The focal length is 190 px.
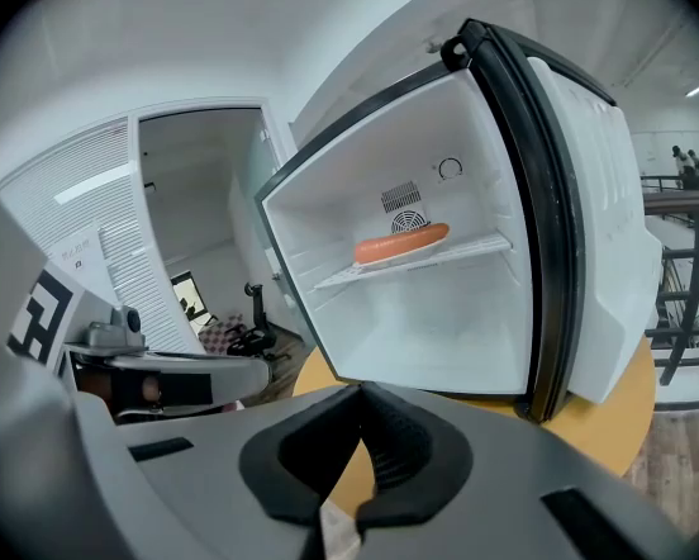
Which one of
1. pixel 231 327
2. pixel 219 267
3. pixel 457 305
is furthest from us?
pixel 219 267

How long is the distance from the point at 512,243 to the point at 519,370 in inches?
7.22

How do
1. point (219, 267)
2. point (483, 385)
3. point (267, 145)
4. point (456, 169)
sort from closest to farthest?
point (483, 385), point (456, 169), point (267, 145), point (219, 267)

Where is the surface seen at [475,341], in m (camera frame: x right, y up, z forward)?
(0.253, -0.123, 0.328)

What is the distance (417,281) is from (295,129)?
64.99 inches

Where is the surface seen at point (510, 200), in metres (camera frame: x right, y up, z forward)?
(0.158, 0.081, 0.146)

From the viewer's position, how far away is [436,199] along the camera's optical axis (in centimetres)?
36.3

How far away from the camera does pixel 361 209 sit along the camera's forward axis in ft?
1.55

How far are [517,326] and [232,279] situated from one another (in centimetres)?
384.6

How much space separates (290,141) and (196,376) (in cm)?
168.9

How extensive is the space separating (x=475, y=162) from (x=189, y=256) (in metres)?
4.00

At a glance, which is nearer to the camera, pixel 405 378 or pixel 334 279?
pixel 405 378

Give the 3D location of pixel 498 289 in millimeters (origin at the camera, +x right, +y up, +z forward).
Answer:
(316, -18, 341)

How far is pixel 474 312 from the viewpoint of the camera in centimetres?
38.6

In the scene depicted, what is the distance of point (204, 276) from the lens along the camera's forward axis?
302.1cm

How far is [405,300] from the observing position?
48.8 cm

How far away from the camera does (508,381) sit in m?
0.21

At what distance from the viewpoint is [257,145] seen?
1.36 metres

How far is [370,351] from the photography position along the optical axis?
45.1 cm

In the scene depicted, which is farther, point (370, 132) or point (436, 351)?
point (436, 351)

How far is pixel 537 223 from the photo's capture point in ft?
0.40

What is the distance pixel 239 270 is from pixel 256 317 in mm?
1404

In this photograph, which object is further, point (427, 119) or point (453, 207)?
point (453, 207)
